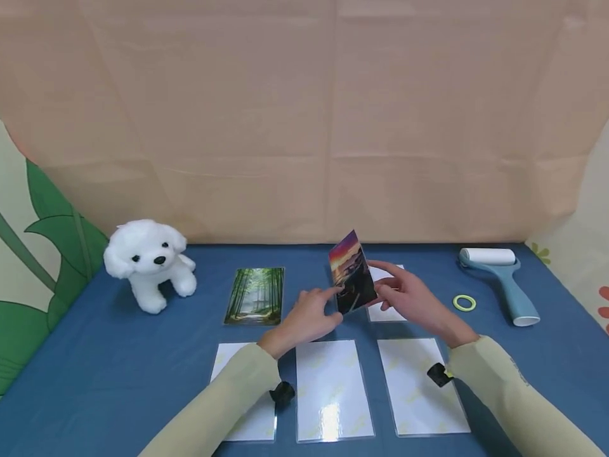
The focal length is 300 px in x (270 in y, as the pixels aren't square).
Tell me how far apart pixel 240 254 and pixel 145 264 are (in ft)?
0.781

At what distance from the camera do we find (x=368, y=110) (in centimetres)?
48.2

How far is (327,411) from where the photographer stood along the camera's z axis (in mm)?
440

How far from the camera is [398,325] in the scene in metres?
0.550

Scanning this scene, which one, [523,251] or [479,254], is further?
[523,251]

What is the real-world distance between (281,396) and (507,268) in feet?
1.741

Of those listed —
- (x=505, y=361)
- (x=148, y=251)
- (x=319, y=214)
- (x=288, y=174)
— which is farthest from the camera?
(x=319, y=214)

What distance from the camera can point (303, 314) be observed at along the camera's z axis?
0.462 meters

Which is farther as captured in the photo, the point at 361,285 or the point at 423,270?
the point at 423,270

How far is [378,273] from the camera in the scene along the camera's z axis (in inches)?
20.10

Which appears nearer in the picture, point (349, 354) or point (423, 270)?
point (349, 354)

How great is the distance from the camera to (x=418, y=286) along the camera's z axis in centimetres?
44.3

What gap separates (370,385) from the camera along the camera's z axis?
470 millimetres

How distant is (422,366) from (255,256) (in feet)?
1.361

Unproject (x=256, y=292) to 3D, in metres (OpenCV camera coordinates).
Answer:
(-0.098, 0.146, 0.626)

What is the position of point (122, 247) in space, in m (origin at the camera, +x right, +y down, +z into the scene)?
(-0.291, 0.035, 0.489)

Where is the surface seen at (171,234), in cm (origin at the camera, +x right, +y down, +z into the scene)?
(-23.6, 1.1, 54.3)

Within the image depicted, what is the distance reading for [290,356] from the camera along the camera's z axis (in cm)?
51.0

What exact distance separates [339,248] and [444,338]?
260 mm

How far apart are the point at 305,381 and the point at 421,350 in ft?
0.674

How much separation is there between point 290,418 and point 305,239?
0.370 m

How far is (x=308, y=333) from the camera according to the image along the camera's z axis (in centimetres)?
44.5

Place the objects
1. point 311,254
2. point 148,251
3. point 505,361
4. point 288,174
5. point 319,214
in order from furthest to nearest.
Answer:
1. point 311,254
2. point 319,214
3. point 288,174
4. point 148,251
5. point 505,361
